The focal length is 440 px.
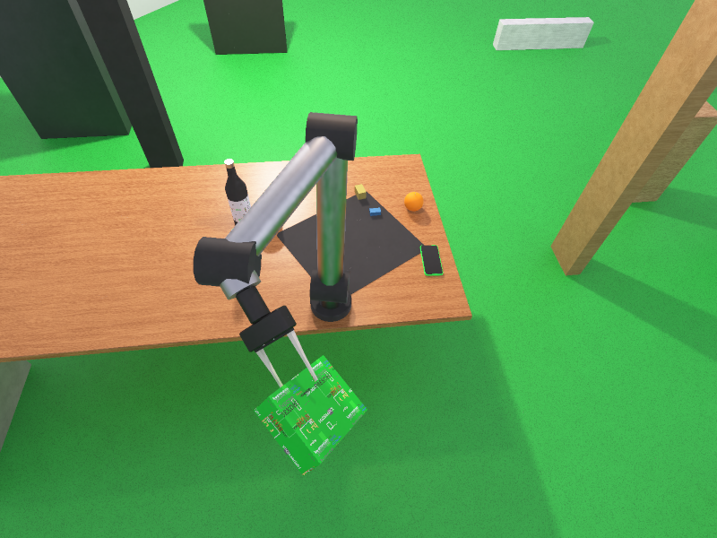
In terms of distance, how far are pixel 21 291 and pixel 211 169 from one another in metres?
0.834

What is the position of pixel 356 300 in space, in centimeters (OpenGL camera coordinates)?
(-0.8, -11.1, -152.1)

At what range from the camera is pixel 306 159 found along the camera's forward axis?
1.019m

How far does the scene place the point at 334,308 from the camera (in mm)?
1454

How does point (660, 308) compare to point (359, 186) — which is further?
point (660, 308)

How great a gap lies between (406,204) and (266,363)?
99.8 cm

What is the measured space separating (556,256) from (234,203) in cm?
180.0

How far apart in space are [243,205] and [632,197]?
65.84 inches

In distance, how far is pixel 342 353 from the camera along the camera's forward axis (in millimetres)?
2064

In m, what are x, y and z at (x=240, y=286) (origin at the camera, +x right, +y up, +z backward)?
(-0.249, -0.037, -0.921)

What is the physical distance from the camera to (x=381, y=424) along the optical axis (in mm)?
1868

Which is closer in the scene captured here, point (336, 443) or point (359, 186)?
point (336, 443)

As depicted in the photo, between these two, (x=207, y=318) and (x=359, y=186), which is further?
(x=359, y=186)

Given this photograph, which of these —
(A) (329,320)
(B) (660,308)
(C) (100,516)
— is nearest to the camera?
(A) (329,320)

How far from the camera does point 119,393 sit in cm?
191.6

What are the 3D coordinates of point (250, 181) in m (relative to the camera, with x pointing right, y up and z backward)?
(-0.464, 0.375, -1.874)

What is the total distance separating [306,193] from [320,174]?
0.188ft

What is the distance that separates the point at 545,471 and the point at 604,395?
18.79 inches

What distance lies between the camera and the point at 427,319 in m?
1.484

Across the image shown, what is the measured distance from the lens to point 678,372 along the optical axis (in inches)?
81.02

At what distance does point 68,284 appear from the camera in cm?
152.5

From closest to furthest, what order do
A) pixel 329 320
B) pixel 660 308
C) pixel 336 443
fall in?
pixel 336 443 → pixel 329 320 → pixel 660 308

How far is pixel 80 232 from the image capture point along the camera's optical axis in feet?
5.481
